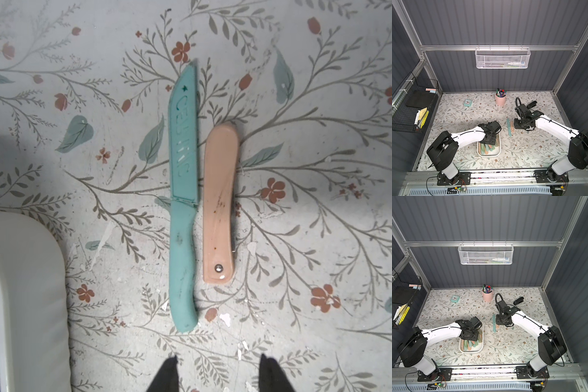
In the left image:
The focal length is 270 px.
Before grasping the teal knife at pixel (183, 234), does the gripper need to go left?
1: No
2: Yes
2

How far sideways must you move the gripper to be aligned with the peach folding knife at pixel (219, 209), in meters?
left by 0.005 metres

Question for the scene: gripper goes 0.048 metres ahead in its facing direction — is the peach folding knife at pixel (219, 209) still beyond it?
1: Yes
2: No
1

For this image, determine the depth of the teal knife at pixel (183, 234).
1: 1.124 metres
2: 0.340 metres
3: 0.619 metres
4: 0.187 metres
4

